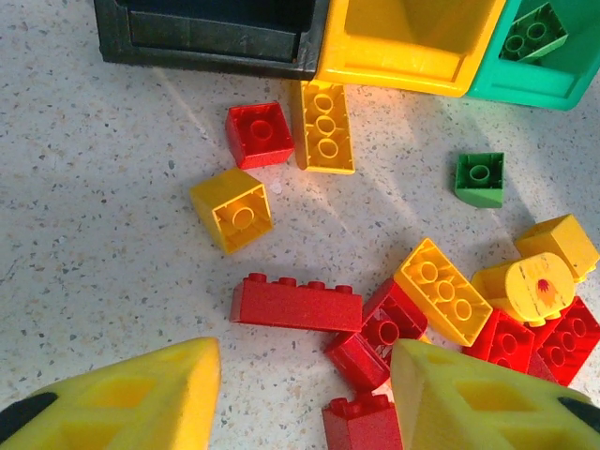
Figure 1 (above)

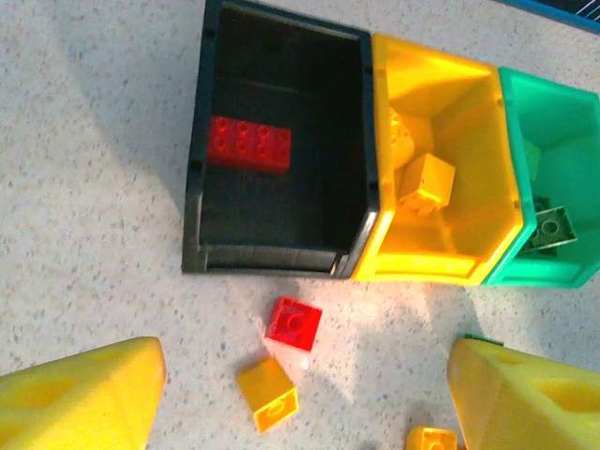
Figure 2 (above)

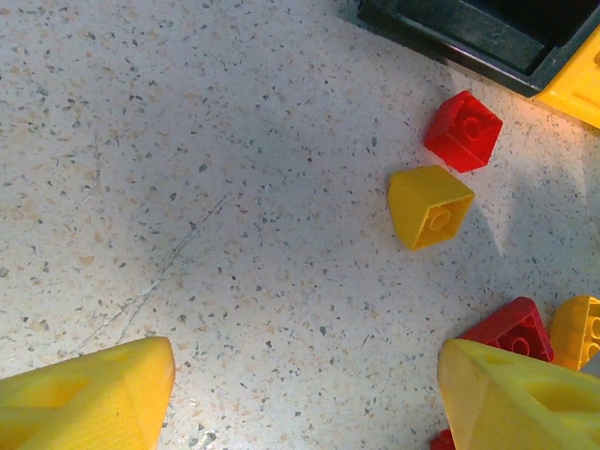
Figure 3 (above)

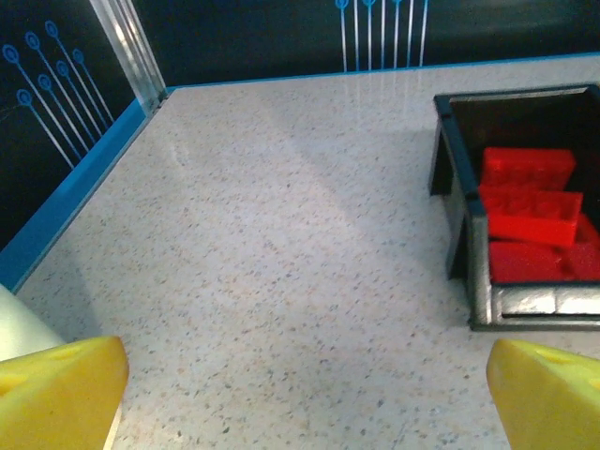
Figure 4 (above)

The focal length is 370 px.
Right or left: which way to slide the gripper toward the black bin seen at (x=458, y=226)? Right
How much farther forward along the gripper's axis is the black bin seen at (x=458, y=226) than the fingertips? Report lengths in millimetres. 142mm
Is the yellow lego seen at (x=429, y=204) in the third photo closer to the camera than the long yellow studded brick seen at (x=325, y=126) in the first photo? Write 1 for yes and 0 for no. 1
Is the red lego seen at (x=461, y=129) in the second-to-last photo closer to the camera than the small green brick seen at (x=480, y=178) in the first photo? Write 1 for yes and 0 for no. 1
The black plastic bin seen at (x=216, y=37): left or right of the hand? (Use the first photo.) Left
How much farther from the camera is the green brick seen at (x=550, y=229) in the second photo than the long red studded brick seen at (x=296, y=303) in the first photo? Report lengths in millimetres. 144mm
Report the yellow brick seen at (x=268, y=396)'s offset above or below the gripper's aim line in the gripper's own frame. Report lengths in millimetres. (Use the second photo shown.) Down 135mm
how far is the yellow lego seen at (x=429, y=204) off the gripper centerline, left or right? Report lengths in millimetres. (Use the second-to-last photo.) Right 59mm
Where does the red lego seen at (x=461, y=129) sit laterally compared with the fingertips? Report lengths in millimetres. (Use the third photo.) Right 85mm
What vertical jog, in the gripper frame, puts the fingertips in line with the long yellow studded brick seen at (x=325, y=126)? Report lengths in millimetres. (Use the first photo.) Up 23mm
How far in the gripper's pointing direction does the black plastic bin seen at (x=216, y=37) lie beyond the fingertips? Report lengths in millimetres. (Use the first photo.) 158mm
